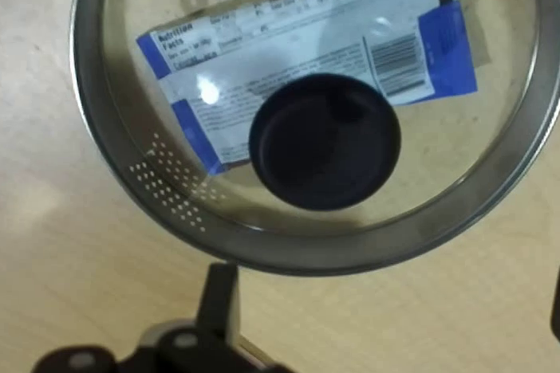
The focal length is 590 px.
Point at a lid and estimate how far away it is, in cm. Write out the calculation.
Location: (427, 21)
Endpoints: (82, 107), (558, 107)
Span in pixels = 558 - 82 = 476 px
Real span ≈ 21.8 cm
Distance from the camera = focal length × real span / span in pixels = 590 × 21.8 / 476 = 27.0 cm
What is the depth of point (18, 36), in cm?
26.8
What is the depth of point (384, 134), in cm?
19.8
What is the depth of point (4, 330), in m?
0.39
